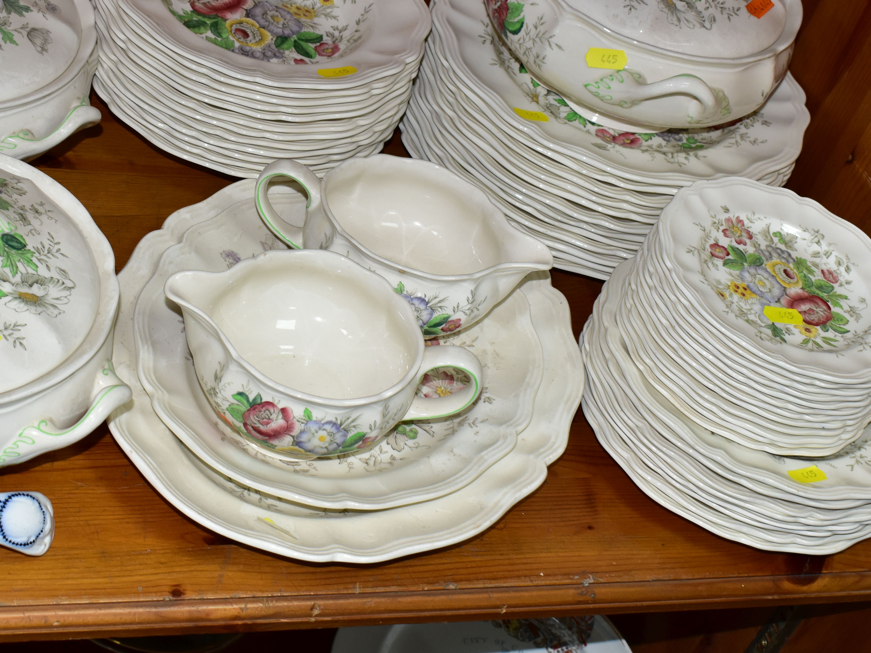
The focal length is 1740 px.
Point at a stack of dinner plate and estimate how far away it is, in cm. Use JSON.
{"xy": [564, 146], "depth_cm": 120.4}
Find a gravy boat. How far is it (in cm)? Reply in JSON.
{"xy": [313, 354], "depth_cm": 109.0}
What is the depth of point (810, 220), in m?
1.22
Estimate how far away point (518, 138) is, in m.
1.22
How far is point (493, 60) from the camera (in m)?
1.28
